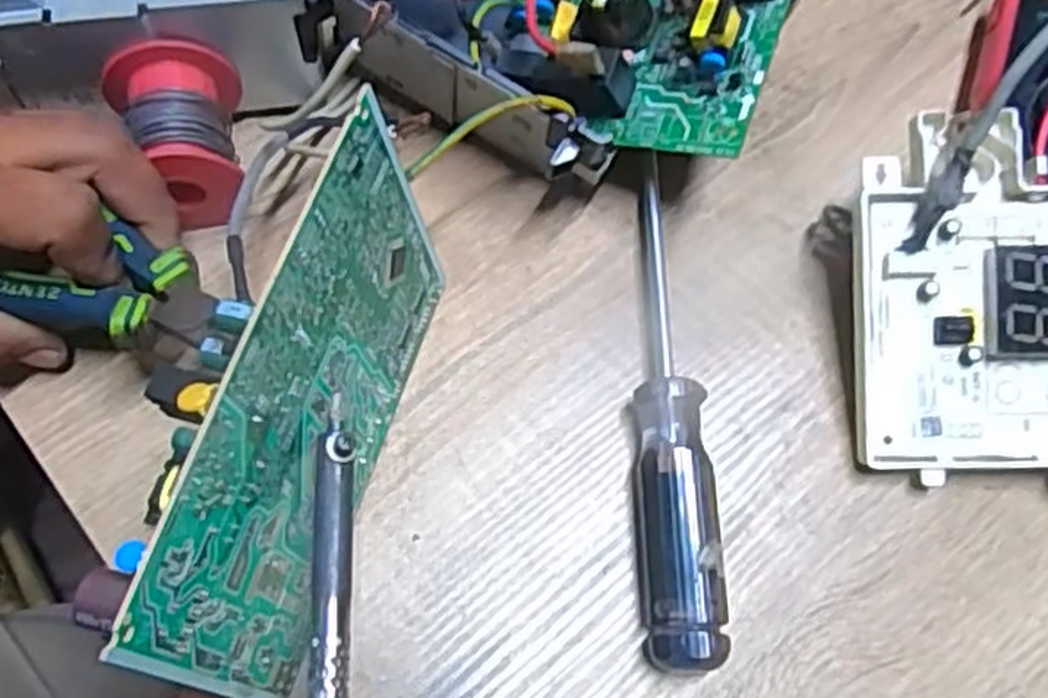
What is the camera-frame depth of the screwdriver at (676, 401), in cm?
35.3
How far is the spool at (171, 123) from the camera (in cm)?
36.6
